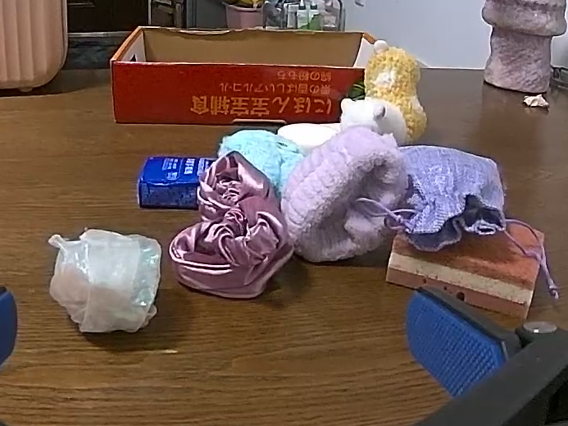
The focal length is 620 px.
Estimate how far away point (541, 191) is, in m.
0.526
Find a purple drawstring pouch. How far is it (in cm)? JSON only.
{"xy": [456, 197], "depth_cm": 35.8}
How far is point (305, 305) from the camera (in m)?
0.370
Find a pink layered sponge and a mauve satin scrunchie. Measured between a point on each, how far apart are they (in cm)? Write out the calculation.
Pink layered sponge: at (468, 271), depth ~ 35.7 cm
Mauve satin scrunchie: at (232, 238), depth ~ 36.0 cm
Difference in the image plane ~ 15.1 cm
Depth difference = 36.0 - 35.7 = 0.3 cm
Distance = sqrt(difference in the image plane**2 + depth difference**2) = sqrt(15.1**2 + 0.3**2) = 15.1 cm
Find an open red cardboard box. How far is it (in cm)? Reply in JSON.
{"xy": [238, 78], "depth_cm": 66.1}
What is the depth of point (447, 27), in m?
1.544
